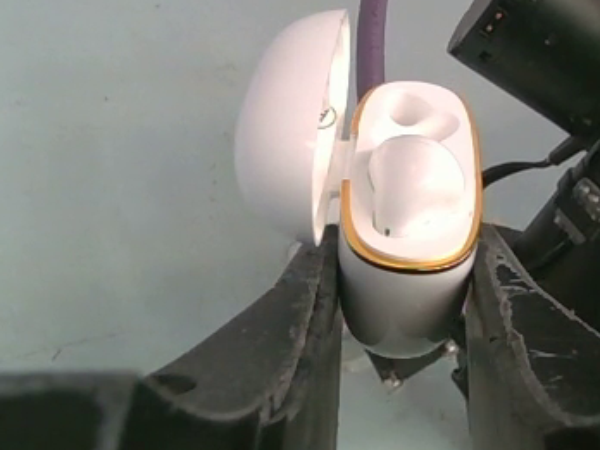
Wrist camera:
Operator: Tell me how far into the scene the point at x=211, y=164 sits, measured from the camera. Roughly is fine.
Robot: I'd say 47 cm.
Operator: How far is the point at x=526, y=83 from where the picture was taken? Roughly is fine.
Robot: Around 23 cm.
Operator: Which one is deeper in the image, the point at x=435, y=143 or the point at x=118, y=330?
Robot: I'd go with the point at x=118, y=330.
Operator: the point at x=88, y=104 further from lens than the point at x=71, y=307
Write 1 for yes and 0 for no.
Robot: 1
Operator: In three-dimensional space, how far apart are the point at x=593, y=135 and the point at x=88, y=104? Roughly is fine.
Robot: ~34 cm
Operator: Depth estimate for the point at x=593, y=135, please. Roughly is fine.
Robot: Around 23 cm.
Operator: The point at x=435, y=143 is how far from the point at x=118, y=330? Roughly is fine.
Robot: 27 cm or so.
Operator: what's the real distance the point at x=71, y=307 to the point at x=526, y=83
Roughly is fine.
Robot: About 24 cm apart.
